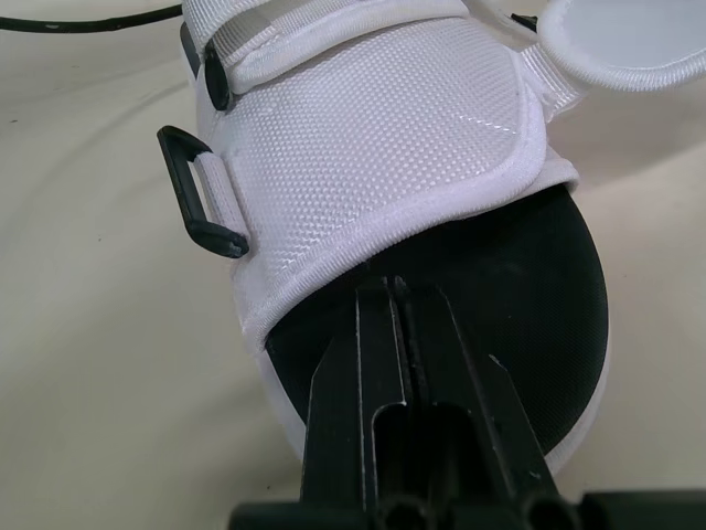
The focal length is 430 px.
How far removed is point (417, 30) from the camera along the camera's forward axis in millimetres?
110

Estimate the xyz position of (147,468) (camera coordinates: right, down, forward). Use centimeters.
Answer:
(-4.9, 4.8, 10.1)

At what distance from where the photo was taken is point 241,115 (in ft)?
0.362

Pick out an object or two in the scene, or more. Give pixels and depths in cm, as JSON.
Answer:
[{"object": "insole", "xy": [519, 320], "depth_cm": 9.6}]

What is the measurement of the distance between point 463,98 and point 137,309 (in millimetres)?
110

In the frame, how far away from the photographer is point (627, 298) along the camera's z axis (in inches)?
4.45

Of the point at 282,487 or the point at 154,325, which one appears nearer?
the point at 282,487

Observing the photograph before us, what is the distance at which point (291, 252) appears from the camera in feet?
0.290

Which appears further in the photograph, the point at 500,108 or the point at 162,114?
the point at 162,114

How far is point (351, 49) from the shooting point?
0.107 meters

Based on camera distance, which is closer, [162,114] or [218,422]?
[218,422]

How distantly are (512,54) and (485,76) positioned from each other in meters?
0.017

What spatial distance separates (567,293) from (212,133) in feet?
0.325

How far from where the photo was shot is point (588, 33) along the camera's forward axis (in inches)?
4.28

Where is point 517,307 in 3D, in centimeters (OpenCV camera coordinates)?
(3.7, 0.9, 9.7)

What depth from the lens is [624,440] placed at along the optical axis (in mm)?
92

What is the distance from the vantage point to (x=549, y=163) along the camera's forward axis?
106 mm
